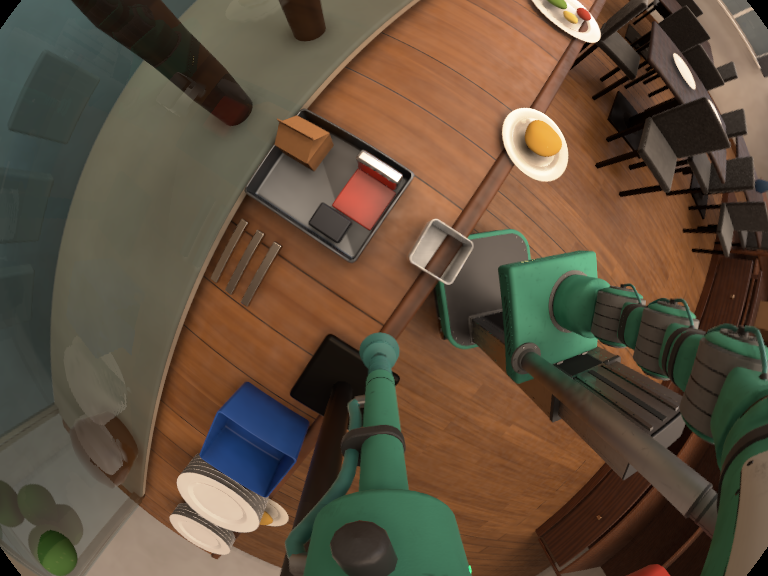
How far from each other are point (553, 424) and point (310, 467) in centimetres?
213.1

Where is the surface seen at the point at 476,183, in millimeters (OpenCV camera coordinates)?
(189, -213, 521)

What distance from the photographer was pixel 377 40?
0.465 m

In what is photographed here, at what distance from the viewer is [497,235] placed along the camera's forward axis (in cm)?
122.2

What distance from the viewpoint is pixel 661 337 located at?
25.5cm

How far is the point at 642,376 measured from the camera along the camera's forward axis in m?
0.459

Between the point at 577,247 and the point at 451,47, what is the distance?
1.540 metres

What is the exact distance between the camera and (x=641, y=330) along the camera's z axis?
0.993 ft

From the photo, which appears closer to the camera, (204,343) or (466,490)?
(204,343)

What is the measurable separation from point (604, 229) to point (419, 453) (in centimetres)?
202.0

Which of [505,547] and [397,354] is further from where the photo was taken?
[505,547]

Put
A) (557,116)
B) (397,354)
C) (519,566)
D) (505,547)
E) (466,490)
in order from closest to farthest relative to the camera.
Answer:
(397,354)
(557,116)
(466,490)
(505,547)
(519,566)

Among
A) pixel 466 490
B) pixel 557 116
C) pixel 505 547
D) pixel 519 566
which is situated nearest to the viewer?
pixel 557 116

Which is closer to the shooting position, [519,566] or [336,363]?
[336,363]

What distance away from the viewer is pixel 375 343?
0.689ft

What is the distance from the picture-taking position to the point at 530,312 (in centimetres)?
63.7

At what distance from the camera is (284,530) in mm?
1799

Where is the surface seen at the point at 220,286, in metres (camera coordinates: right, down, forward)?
(-0.355, -0.003, 0.535)

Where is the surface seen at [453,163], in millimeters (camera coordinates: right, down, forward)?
(140, -252, 514)

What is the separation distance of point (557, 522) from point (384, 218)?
3.429 meters

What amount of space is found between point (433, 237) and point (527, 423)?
183.2cm

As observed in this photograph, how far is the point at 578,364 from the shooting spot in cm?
62.1

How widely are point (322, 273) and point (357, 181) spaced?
19.1cm
